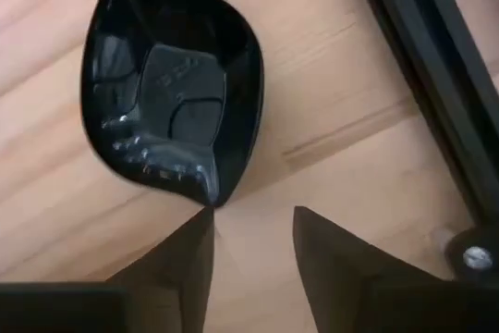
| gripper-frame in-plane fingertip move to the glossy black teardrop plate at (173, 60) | 3.7cm to the left / 5.4cm up |
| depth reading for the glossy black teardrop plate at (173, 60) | 14.4cm |
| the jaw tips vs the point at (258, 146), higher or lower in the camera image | lower |
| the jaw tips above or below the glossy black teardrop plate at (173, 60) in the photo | below |
